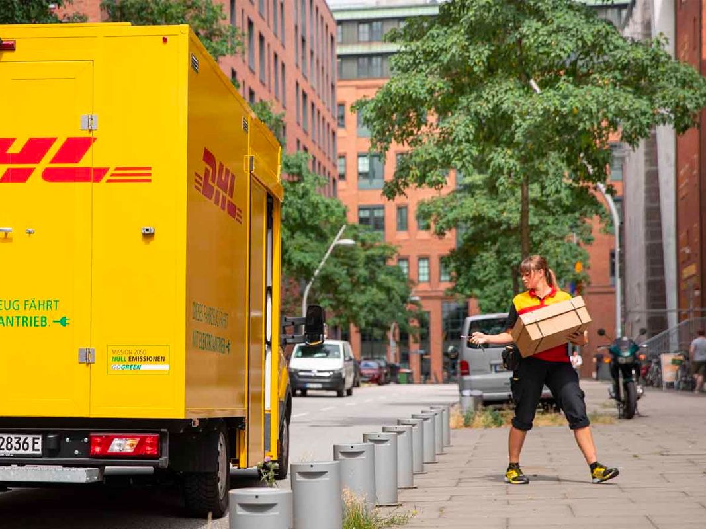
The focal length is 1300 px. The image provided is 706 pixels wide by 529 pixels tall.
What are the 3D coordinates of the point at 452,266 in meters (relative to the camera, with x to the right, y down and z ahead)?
(3.36, 0.06, 43.81)

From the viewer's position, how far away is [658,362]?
44799mm

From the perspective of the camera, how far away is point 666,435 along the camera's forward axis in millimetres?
16495

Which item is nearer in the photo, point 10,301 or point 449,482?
point 10,301

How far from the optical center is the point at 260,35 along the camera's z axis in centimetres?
6076

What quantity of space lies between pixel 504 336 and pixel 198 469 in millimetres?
2828

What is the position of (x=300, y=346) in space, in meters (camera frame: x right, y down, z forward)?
(-1.51, 2.37, 37.69)

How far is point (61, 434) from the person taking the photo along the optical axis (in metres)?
7.23

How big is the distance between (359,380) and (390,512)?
168ft

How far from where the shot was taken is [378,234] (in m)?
67.2

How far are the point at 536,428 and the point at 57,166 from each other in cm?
1222

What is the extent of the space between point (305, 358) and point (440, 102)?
61.2 feet

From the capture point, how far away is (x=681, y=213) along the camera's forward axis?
53.5 meters

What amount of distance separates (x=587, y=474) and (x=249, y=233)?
12.6 ft

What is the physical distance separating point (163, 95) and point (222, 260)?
127 centimetres

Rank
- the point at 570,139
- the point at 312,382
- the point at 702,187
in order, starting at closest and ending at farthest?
the point at 570,139 → the point at 312,382 → the point at 702,187

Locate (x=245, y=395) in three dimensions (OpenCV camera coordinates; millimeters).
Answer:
(-739, 906, 8978)

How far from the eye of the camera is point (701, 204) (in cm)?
4777

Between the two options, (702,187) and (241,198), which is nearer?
(241,198)

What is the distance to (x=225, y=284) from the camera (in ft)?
26.9

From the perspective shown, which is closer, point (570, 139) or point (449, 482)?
point (449, 482)

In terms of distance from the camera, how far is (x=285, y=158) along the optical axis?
46.4 metres

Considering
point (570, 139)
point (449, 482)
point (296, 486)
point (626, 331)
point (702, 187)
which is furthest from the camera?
point (626, 331)
